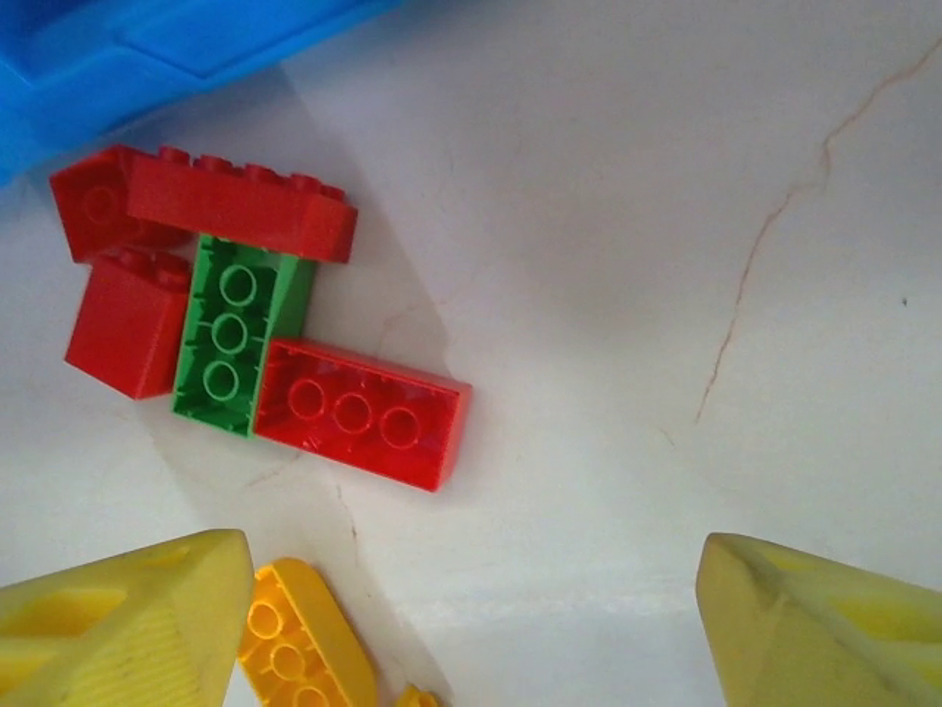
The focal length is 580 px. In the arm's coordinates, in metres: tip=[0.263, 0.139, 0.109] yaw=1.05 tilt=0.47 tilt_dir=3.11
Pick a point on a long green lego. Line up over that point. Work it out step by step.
Long green lego: at (250, 293)
Where the gripper would land: (543, 441)
Offset right in the image ≈ -0.095 m
Offset up in the image ≈ 0.048 m
Image right, in the arm's axes = (cos(yaw), sin(yaw)) = (cos(1.05), sin(1.05)) = (0.498, 0.867)
Image up, in the arm's axes = (-sin(yaw), cos(yaw)) = (-0.867, 0.498)
Move = offset right · image right + offset up · image up = -0.095 · (0.498, 0.867) + 0.048 · (-0.867, 0.498) = (-0.089, -0.058) m
New position = tip + move = (0.263, 0.139) + (-0.089, -0.058) = (0.174, 0.081) m
Length of the move = √((-0.089)² + (-0.058)²) = 0.106 m
Already lined up (within 0.02 m)? 0.106 ≥ 0.02, so no
